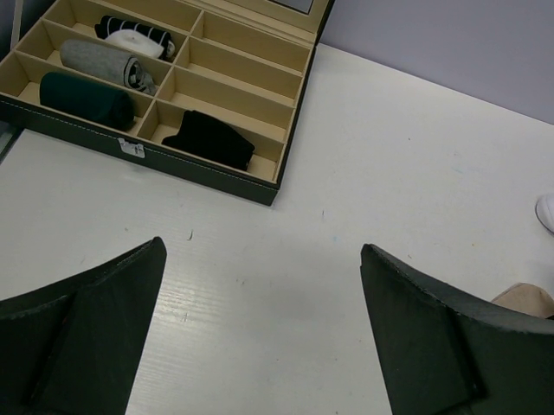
Find the distance between the surface at 90,52 and the camera.
Options: 2.498 metres | 0.385 metres | 1.340 metres | 0.719 metres
Answer: 0.385 metres
The surface at 469,119: more than 0.41 metres from the lens or not?
Options: No | Yes
Answer: Yes
Next, the distance between the surface at 90,52 and the surface at 383,284.
Options: 1.058 metres | 0.266 metres | 0.421 metres | 0.668 metres
Answer: 0.421 metres
Depth estimate for the surface at 102,169, please.
Options: 0.825 metres | 0.393 metres
Answer: 0.393 metres
What distance is the surface at 481,153 from the camera at?
Options: 0.288 metres | 1.048 metres | 0.549 metres | 1.998 metres
Answer: 0.549 metres
Measure how much further back the surface at 160,40 is relative to the surface at 383,284.
Options: 0.316 metres | 0.456 metres
Answer: 0.316 metres
